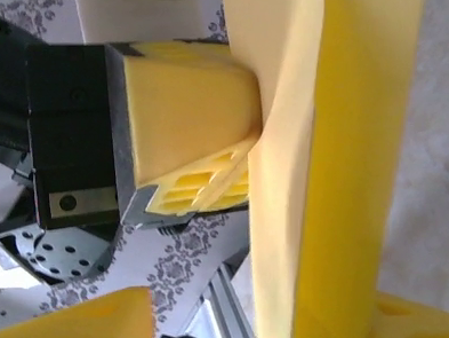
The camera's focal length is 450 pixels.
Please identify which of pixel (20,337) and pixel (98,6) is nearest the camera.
pixel (20,337)

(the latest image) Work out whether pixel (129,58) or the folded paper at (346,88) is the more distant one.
pixel (129,58)

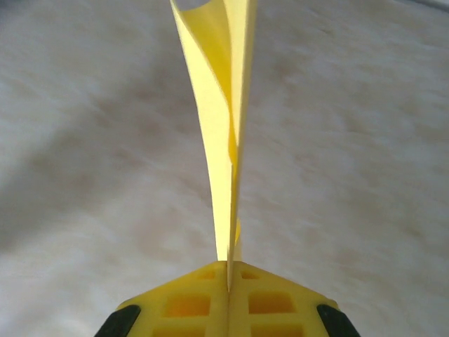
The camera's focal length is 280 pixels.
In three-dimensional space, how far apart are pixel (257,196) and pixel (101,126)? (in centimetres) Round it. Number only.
24

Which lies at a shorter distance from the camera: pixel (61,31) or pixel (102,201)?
pixel (102,201)

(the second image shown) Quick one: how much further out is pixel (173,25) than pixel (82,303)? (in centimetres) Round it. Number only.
15

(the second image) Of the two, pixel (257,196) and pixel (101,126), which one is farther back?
pixel (101,126)

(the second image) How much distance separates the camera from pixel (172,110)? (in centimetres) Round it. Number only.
38

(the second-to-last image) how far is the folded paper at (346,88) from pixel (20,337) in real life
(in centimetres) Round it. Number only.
6

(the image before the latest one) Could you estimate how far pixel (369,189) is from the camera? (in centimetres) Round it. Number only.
7

